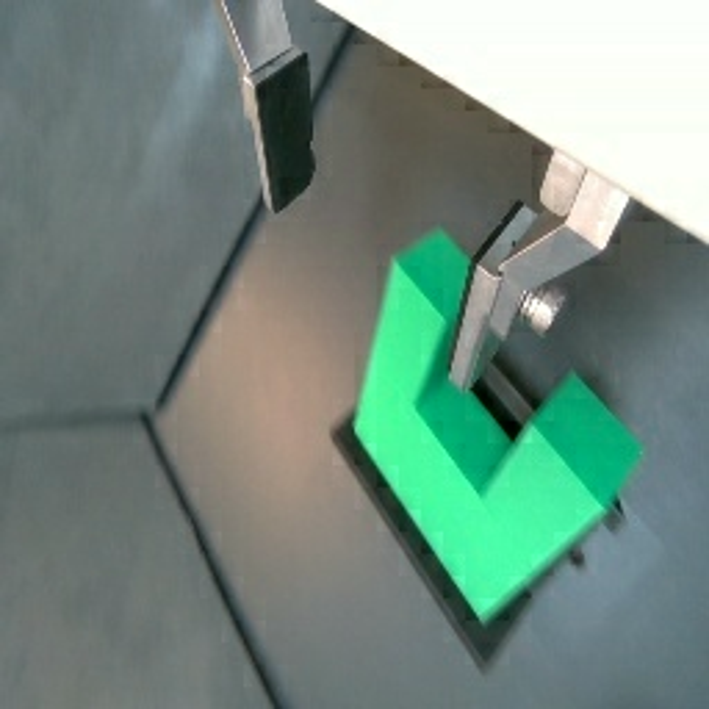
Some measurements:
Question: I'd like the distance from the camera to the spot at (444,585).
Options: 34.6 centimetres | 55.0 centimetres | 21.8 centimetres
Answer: 21.8 centimetres

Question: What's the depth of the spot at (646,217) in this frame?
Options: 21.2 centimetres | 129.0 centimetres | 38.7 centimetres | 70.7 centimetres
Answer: 21.2 centimetres

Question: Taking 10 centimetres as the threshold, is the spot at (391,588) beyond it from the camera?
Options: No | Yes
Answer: Yes

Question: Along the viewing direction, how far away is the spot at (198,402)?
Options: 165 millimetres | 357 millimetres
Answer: 357 millimetres

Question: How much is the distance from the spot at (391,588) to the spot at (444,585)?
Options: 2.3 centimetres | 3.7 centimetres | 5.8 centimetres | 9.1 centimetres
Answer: 5.8 centimetres

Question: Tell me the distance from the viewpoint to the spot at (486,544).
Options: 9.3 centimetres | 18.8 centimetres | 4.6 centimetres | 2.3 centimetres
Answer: 18.8 centimetres

